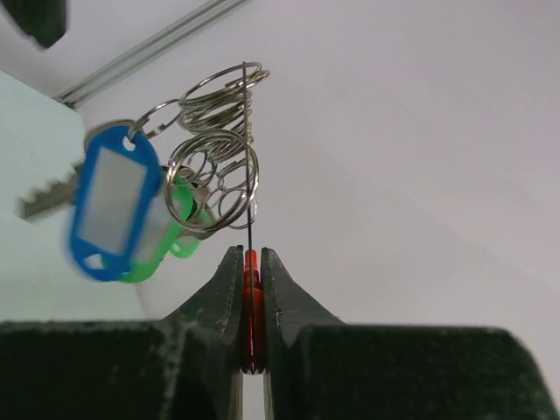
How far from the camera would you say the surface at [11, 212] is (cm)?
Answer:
Around 50.5 cm.
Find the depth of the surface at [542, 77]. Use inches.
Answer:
Around 24.3 in.
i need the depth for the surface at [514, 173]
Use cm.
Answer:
Around 60.1 cm.
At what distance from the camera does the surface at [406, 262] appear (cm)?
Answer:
Around 62.0 cm.
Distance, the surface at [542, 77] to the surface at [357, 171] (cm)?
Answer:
Around 31.6 cm.
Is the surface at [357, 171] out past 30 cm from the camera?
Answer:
Yes.
